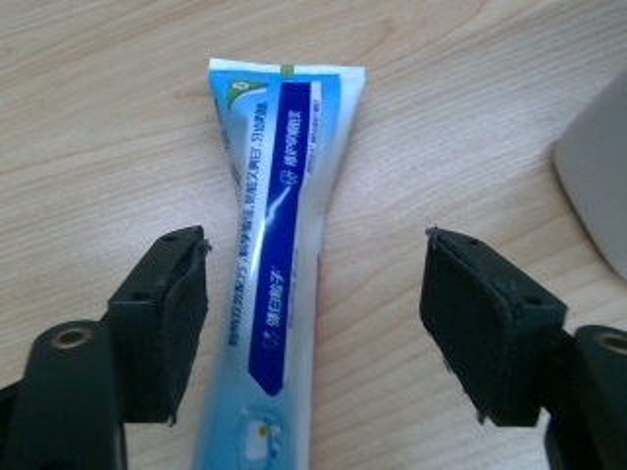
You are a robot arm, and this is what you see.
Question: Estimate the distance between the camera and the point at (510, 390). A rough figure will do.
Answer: Approx. 8 cm.

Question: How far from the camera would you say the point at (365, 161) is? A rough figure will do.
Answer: Approx. 17 cm.

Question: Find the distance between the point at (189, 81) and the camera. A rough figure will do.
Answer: Approx. 18 cm.

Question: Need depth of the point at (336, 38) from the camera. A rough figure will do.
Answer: Approx. 19 cm.

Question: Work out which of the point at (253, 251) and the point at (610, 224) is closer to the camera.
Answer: The point at (253, 251).

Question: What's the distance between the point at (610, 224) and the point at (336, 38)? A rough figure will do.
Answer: Approx. 13 cm.

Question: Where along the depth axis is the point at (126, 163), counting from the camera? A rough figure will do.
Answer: Approx. 17 cm.

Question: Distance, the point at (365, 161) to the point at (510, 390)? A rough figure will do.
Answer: Approx. 11 cm.

